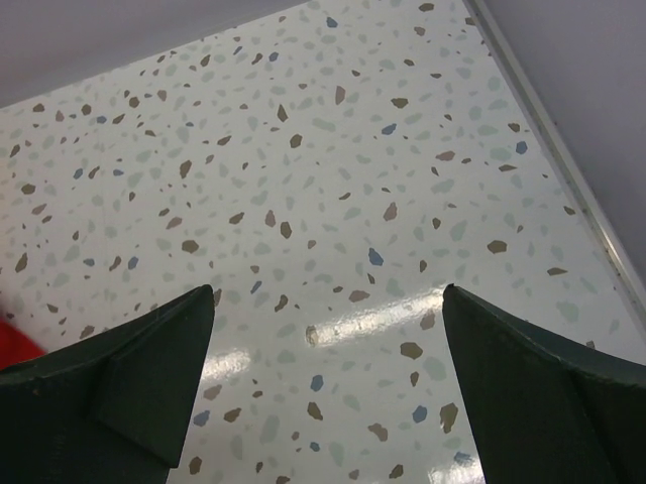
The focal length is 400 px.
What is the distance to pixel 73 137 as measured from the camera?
1.727 ft

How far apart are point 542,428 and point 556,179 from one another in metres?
0.399

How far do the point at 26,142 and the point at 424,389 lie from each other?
1.961 ft

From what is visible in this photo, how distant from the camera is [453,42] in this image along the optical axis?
48.2 centimetres

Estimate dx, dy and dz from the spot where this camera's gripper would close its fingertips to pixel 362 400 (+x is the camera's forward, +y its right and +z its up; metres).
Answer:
(0.225, 0.031, -0.127)

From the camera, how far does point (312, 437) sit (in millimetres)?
371

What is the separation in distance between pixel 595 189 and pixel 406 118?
222mm

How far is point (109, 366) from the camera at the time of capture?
3.12 inches

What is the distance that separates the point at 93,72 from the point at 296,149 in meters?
0.338

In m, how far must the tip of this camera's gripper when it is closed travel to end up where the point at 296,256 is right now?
0.282

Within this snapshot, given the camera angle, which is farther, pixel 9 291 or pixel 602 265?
pixel 9 291

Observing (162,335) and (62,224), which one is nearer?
(162,335)

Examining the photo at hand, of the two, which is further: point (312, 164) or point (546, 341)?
point (312, 164)

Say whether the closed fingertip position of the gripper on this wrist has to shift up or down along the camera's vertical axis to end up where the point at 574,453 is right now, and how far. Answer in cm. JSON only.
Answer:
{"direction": "down", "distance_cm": 1.9}

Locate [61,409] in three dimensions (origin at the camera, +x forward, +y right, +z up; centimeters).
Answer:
(6.6, -4.5, -2.7)

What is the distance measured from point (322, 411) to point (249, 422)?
0.237 ft

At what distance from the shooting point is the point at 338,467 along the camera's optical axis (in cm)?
36.0

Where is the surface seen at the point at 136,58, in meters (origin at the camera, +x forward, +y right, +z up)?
(0.554, -0.274, 0.267)

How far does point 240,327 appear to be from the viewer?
16.28 inches

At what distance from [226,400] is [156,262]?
17.5 centimetres

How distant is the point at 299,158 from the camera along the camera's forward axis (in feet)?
1.525

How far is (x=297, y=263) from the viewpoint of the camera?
426mm

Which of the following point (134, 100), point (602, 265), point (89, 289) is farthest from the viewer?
point (134, 100)

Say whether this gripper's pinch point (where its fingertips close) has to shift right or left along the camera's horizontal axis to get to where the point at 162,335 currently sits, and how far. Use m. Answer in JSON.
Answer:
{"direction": "left", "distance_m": 0.043}

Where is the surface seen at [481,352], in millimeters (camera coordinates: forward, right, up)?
(112, 43, -30)

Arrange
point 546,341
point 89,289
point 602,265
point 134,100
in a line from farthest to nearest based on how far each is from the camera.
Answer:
point 134,100
point 89,289
point 602,265
point 546,341

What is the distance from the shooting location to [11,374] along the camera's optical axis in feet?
0.223
